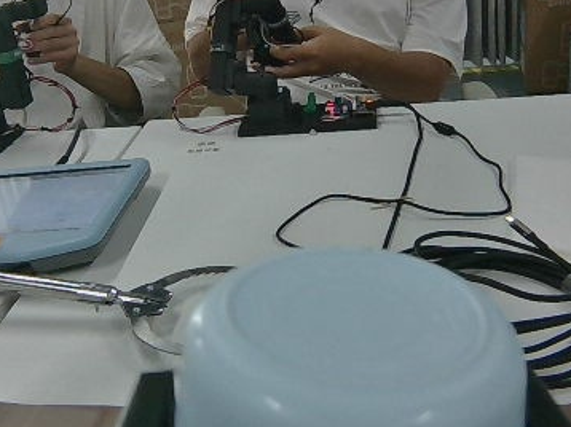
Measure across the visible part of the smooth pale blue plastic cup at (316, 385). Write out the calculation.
Real size ≈ 5.6 cm
Endpoints: (177, 385), (525, 385)
Size in the image = 525 - 177 = 348 px
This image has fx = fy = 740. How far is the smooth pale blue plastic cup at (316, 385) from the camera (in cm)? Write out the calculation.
Depth = focal length · real size / size in the image = 740 · 5.6 / 348 = 11.9 cm
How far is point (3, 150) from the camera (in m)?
1.11
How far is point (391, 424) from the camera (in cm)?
10.3
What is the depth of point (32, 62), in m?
1.18
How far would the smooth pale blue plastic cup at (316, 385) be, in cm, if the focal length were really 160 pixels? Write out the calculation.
Depth = focal length · real size / size in the image = 160 · 5.6 / 348 = 2.6 cm
